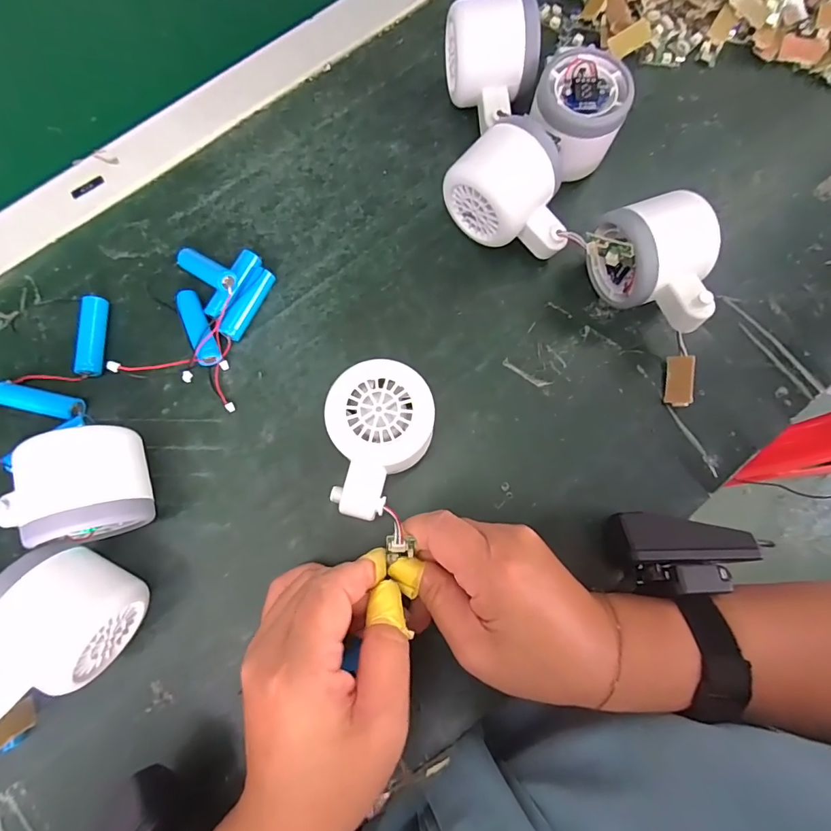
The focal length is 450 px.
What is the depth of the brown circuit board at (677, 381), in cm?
28.7
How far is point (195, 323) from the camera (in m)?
0.28
